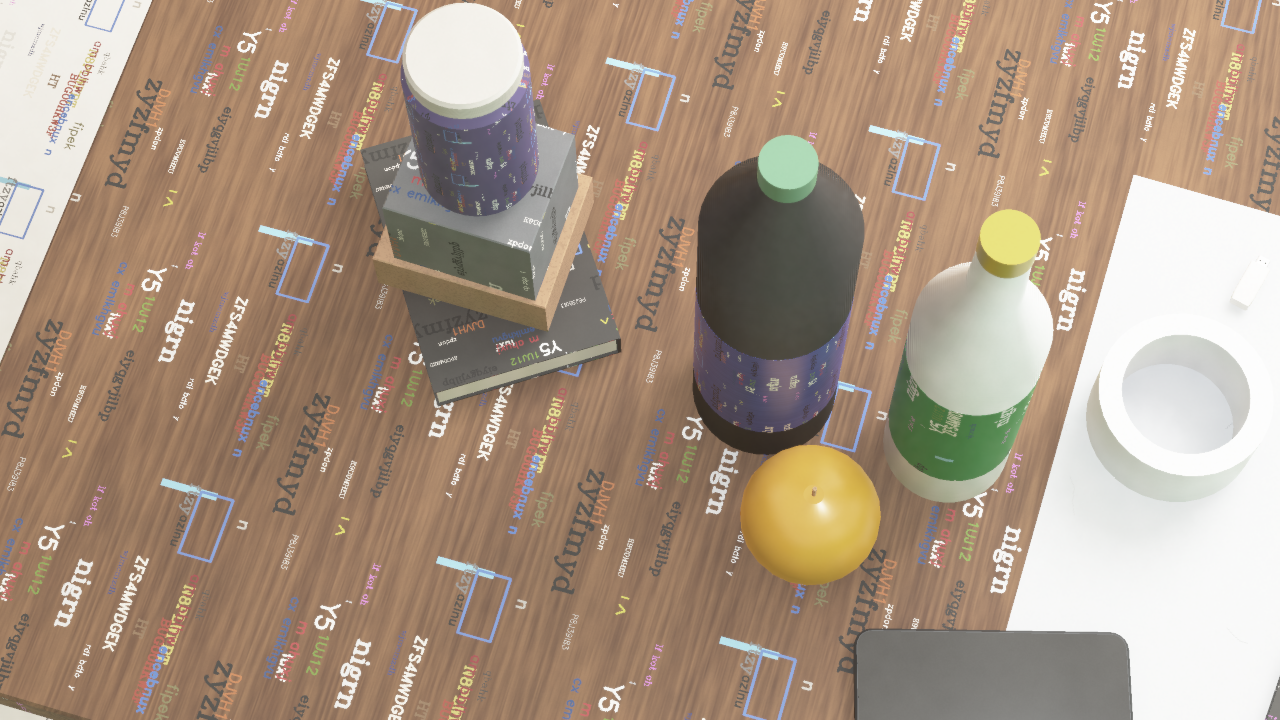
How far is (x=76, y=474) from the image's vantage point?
1.50 meters

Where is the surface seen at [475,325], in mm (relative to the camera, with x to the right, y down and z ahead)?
(-100, -21, 1514)

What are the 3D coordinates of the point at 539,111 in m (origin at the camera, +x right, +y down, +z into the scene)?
(-0.063, -0.157, 1.568)

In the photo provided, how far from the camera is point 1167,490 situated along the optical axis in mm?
1476

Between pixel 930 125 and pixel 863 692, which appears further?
pixel 930 125

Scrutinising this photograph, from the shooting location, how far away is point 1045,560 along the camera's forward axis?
148.0 centimetres

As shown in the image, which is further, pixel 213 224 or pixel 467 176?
pixel 213 224

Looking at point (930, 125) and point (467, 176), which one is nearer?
point (467, 176)

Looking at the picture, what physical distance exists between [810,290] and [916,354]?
86mm

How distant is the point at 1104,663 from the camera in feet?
4.75

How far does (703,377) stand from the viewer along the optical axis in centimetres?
144.9

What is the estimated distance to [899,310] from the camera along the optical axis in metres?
1.54

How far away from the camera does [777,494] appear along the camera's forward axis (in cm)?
142.2

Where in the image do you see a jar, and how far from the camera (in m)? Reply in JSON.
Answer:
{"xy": [470, 109], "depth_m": 1.300}

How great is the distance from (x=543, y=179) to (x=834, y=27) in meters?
0.28

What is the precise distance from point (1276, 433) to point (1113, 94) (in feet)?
0.81

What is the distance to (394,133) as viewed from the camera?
1589mm

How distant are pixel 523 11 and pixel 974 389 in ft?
1.52
